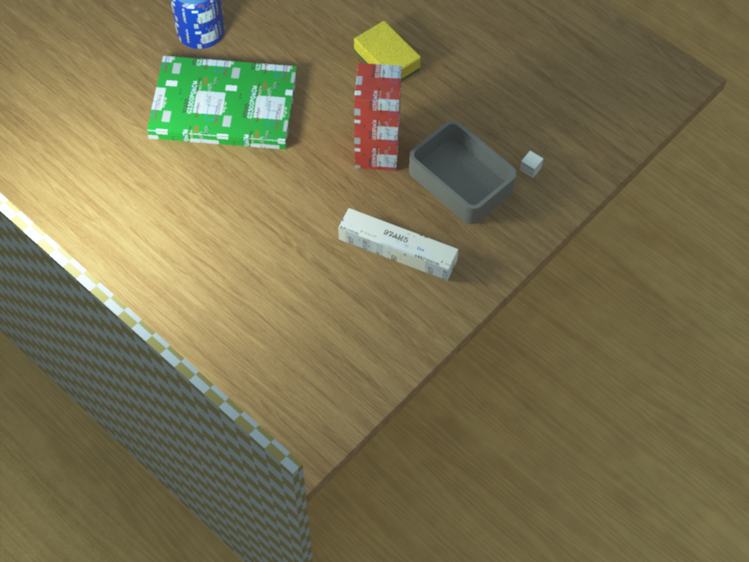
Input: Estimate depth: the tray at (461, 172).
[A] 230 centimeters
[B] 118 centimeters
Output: [A] 230 centimeters
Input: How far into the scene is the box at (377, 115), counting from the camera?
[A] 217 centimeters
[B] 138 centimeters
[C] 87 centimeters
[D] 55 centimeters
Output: [A] 217 centimeters
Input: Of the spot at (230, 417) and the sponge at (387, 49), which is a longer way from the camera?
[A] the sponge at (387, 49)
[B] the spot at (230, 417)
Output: [A] the sponge at (387, 49)
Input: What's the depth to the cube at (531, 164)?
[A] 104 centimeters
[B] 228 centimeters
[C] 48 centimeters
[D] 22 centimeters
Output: [B] 228 centimeters
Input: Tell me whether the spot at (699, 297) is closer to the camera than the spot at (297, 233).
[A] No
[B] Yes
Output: [A] No
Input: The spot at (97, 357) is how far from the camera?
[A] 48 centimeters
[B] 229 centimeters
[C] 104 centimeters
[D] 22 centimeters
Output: [B] 229 centimeters
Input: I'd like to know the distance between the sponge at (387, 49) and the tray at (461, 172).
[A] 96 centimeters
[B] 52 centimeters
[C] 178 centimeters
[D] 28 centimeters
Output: [D] 28 centimeters
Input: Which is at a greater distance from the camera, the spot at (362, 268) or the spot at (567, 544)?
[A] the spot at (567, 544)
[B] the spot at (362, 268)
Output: [A] the spot at (567, 544)
